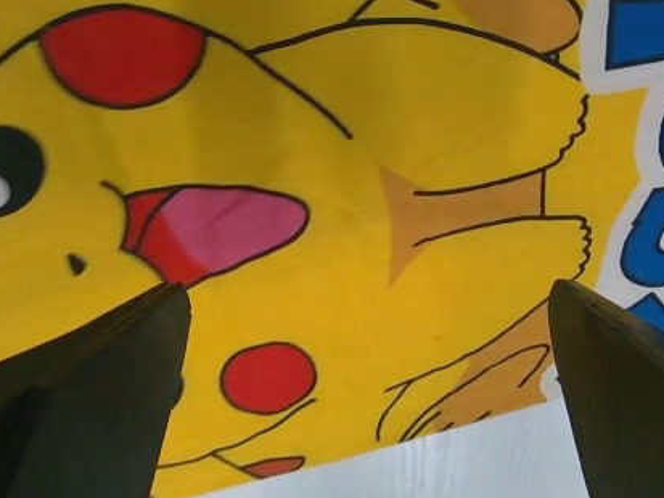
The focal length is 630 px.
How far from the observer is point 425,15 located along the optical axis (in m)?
0.16

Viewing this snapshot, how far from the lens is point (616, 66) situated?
18.3 centimetres

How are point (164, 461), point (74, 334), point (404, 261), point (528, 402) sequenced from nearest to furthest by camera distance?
point (74, 334), point (404, 261), point (164, 461), point (528, 402)

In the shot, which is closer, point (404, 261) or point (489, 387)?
point (404, 261)

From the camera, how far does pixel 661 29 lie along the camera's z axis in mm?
179

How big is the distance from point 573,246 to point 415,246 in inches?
2.36

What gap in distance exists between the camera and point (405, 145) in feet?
0.60

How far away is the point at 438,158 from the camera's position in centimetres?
18.8

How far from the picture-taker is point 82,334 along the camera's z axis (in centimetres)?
11.2

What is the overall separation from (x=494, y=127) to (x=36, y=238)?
0.14 meters

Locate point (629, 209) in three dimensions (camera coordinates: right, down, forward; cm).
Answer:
(10.5, -1.4, 21.5)

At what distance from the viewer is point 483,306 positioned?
0.23 metres

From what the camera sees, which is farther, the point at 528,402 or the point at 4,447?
the point at 528,402

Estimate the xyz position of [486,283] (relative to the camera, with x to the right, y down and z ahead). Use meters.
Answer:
(0.054, 0.012, 0.220)

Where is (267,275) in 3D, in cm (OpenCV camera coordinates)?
(-2.0, 0.8, 19.9)

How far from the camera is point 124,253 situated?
18.5 cm

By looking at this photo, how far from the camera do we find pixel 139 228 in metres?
0.18

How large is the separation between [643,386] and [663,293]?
0.550ft

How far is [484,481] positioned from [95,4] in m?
0.25

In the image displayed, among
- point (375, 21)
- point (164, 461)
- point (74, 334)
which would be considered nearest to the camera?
point (74, 334)

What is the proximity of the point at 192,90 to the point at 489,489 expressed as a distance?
8.90 inches

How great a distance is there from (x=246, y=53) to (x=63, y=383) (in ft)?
0.32

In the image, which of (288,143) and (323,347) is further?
(323,347)
